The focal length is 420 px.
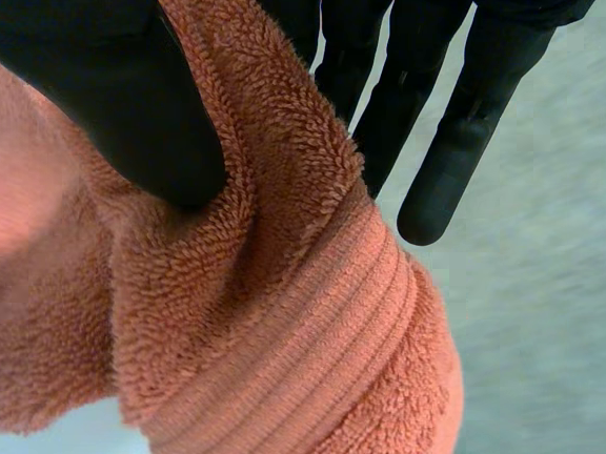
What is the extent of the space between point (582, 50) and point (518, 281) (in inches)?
12.44

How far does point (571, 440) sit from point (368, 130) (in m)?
0.730

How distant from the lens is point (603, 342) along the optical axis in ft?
1.919

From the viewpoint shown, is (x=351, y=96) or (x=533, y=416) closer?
(x=351, y=96)

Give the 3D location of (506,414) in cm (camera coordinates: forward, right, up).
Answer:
(68.2, 33.6, -31.0)

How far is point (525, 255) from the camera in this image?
605mm

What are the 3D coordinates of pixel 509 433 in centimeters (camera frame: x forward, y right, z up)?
(68.8, 34.4, -34.5)

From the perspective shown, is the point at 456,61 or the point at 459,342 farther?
the point at 459,342

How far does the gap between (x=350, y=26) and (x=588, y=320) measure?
62.8cm

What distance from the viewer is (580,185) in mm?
550

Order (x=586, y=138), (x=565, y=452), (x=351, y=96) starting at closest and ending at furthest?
(x=351, y=96) → (x=586, y=138) → (x=565, y=452)

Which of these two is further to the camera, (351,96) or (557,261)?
(557,261)

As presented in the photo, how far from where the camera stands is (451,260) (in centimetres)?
65.9

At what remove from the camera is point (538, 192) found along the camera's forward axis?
576 millimetres

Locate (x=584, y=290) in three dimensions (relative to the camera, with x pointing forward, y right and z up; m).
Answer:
(0.579, 0.392, -0.089)

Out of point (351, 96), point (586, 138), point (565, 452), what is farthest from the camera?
point (565, 452)

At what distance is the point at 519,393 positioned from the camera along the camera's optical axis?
66.2 centimetres

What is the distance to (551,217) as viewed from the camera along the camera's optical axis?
57.6 centimetres

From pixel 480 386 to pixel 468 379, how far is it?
0.020 metres

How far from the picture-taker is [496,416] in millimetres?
691

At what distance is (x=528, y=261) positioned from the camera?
1.983ft

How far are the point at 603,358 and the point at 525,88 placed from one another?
0.396 m

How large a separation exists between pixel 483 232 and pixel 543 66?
0.235 m
